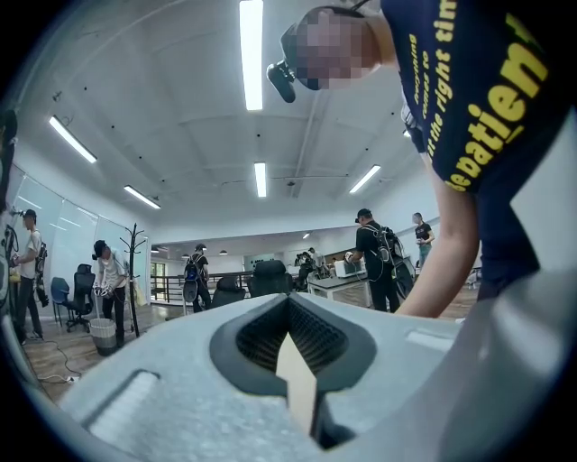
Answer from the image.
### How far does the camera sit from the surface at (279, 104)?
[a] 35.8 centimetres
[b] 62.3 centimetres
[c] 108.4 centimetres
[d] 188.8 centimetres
[d]

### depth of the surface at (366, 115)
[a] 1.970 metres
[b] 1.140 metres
[a]

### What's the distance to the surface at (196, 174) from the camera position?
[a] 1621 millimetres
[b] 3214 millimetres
[b]

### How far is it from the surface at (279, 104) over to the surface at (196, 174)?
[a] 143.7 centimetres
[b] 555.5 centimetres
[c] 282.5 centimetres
[c]

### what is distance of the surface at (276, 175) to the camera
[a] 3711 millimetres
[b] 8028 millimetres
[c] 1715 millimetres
[a]

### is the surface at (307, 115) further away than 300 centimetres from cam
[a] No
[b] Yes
[a]

